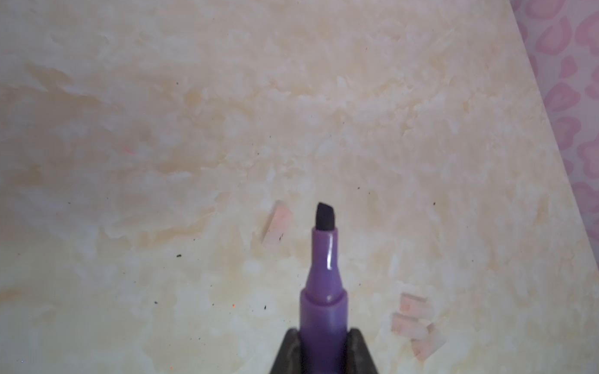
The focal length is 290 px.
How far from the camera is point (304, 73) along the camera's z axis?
321 millimetres

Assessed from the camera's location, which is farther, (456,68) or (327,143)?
(456,68)

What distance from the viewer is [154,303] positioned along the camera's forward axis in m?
0.226

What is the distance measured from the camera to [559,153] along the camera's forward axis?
50.3 cm

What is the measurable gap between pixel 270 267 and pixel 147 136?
14.5 cm

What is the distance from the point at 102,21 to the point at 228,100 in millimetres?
115

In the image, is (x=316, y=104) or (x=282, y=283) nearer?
(x=282, y=283)

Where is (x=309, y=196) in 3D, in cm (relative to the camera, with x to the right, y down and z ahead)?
(1.1, 0.8, 29.2)

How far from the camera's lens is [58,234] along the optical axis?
0.214 metres

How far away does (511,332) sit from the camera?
0.360 meters

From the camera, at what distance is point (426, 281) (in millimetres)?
326

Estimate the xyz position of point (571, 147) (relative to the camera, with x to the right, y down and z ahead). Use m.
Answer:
(0.544, -0.074, 0.534)

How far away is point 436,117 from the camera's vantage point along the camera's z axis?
392 mm

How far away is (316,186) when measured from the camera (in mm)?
297

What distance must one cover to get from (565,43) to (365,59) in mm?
477

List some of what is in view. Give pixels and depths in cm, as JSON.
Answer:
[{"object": "purple pen", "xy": [324, 275], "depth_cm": 8.5}]

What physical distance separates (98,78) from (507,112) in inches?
22.17

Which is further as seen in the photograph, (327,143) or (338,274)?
(327,143)
